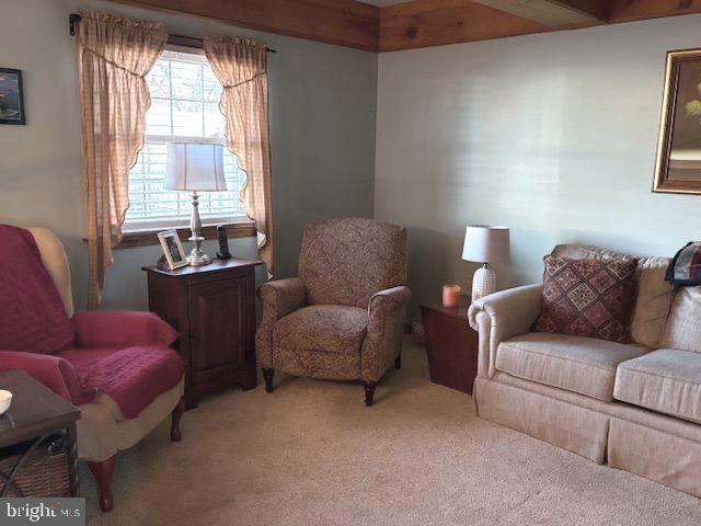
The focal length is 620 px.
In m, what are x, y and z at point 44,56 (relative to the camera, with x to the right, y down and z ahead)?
(-1.52, -1.02, 3.08)

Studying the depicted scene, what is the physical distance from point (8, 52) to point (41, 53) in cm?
15

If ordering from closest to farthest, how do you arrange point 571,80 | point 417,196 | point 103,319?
point 103,319 → point 571,80 → point 417,196

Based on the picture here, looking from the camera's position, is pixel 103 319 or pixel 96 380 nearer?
pixel 96 380

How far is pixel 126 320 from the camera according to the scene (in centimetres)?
294

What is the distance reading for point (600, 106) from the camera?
3.61 metres

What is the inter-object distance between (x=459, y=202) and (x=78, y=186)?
2.46 m

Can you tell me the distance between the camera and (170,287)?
325 centimetres

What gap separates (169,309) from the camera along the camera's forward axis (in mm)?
3285

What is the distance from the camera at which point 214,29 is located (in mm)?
3705

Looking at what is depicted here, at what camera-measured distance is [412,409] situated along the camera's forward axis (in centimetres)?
343

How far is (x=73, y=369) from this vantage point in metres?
2.38

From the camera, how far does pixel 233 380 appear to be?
3.58m

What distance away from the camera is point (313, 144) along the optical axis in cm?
440

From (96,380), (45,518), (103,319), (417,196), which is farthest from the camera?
(417,196)

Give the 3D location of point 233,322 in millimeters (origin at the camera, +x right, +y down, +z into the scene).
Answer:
(-663, 339, 3533)

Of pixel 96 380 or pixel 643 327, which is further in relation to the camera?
pixel 643 327

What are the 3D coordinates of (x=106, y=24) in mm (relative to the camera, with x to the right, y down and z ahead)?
(-1250, -1222, 3189)

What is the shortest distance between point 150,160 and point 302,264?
44.4 inches

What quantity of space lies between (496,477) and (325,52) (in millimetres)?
3022

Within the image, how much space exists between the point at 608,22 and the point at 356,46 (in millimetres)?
1742

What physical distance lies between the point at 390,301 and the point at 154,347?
1292mm
